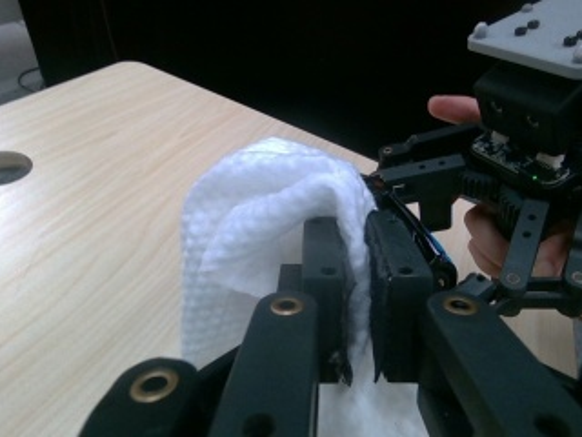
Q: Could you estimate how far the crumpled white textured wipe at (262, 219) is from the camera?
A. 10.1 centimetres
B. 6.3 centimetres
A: A.
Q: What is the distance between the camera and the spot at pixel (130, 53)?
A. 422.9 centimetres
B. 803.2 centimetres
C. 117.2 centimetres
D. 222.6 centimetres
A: C.
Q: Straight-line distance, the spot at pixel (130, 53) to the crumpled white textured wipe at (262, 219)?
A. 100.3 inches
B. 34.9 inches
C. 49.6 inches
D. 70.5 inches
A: C.
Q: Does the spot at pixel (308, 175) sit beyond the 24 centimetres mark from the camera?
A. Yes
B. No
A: B.
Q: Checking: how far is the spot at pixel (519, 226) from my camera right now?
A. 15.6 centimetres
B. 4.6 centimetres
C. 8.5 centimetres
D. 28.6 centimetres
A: A.
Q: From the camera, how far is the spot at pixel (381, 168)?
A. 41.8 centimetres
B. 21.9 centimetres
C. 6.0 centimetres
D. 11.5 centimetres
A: B.
